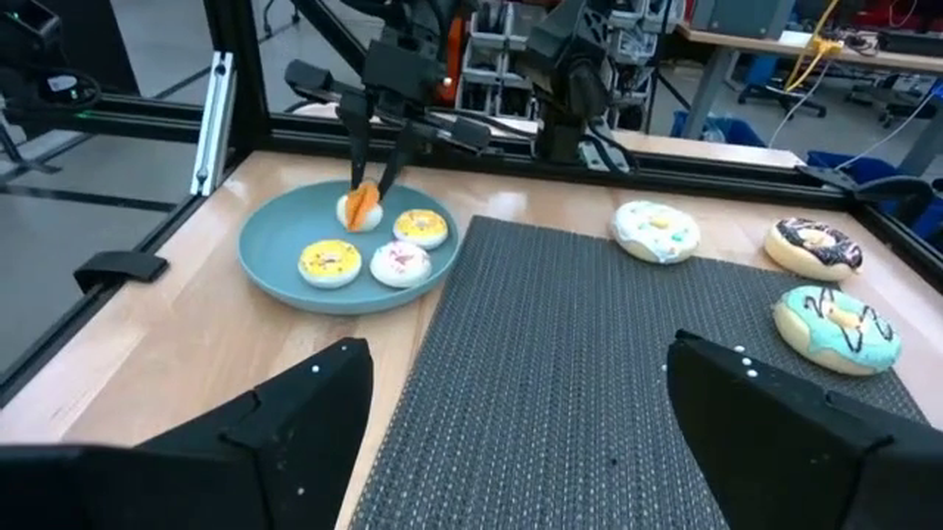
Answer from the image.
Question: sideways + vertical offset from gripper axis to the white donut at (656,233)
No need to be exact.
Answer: right by 157 millimetres and down by 69 millimetres

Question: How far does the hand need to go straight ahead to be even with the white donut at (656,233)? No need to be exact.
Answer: 328 millimetres

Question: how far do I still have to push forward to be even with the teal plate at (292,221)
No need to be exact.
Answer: 324 millimetres

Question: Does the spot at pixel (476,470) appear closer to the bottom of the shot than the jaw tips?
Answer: yes

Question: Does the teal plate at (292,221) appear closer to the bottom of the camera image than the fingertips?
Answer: no

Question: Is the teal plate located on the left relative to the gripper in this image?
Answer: yes

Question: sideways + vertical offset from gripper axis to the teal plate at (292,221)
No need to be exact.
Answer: left by 176 millimetres and down by 57 millimetres

